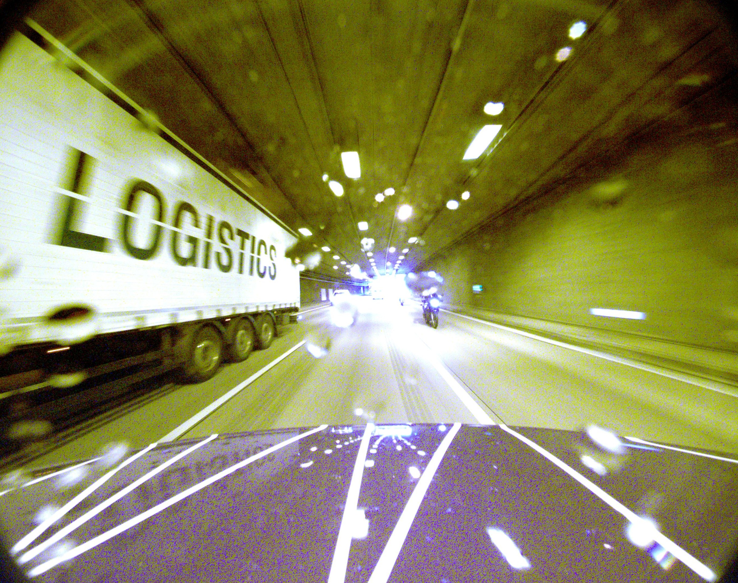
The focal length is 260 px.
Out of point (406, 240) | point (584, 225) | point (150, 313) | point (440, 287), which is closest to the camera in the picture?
point (150, 313)

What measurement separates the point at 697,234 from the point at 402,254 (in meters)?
21.1

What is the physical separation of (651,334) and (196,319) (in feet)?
31.3

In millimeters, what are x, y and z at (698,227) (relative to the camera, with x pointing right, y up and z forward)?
(6319, 1284, 4996)

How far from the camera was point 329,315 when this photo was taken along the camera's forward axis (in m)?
18.3

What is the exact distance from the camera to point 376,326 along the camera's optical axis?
12135mm

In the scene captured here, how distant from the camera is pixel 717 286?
15.8 ft

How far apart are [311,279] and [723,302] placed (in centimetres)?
3604

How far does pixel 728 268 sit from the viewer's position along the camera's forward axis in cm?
462

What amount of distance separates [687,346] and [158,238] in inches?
386

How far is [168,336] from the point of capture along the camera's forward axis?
3761mm

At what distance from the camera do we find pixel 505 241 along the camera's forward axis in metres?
12.4

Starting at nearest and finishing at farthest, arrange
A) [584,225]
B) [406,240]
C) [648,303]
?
1. [648,303]
2. [584,225]
3. [406,240]

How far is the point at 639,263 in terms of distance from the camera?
6129 mm

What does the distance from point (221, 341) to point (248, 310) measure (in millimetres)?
1106

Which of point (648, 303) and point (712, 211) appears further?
point (648, 303)

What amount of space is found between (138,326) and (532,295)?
39.1ft

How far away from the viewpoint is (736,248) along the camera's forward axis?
450 centimetres

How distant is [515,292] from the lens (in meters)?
11.8

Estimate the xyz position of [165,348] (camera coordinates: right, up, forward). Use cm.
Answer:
(-346, -91, 438)

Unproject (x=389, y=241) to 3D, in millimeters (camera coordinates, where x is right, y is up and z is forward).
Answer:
(1310, 3628, 17693)

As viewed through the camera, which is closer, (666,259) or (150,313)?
(150,313)
